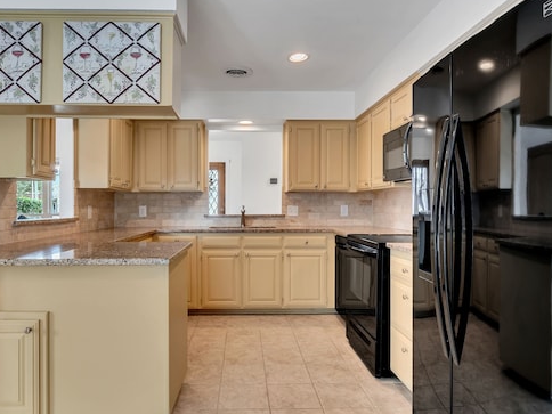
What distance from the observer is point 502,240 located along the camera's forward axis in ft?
3.83

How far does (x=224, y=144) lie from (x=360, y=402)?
128 inches

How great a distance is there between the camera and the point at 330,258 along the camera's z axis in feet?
13.4

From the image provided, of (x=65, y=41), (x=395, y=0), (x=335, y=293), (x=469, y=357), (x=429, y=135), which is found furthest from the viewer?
(x=335, y=293)

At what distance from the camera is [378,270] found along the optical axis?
2.59m

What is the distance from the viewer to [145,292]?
1883 mm

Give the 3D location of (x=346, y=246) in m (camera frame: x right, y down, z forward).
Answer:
(0.59, 0.34, 3.26)

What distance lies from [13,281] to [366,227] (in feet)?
11.1

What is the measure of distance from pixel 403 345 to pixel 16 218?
2684 millimetres

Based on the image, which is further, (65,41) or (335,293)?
(335,293)

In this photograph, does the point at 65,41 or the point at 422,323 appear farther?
the point at 65,41

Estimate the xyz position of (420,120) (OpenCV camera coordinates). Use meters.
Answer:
(0.62, -0.37, 1.69)

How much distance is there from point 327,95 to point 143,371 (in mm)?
3437

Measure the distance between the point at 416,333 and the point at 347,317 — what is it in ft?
5.09

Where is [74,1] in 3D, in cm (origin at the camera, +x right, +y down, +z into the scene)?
(-104, -106, 198)

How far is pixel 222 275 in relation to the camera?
404 cm

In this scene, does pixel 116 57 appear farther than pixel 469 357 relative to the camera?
Yes

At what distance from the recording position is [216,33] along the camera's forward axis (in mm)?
2859

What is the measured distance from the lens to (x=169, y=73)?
205 centimetres

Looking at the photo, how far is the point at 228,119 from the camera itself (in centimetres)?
428

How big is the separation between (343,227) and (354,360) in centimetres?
180

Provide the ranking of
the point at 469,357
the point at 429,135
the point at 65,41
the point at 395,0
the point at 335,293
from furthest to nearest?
1. the point at 335,293
2. the point at 395,0
3. the point at 65,41
4. the point at 429,135
5. the point at 469,357

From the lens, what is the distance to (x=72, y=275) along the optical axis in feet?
6.10
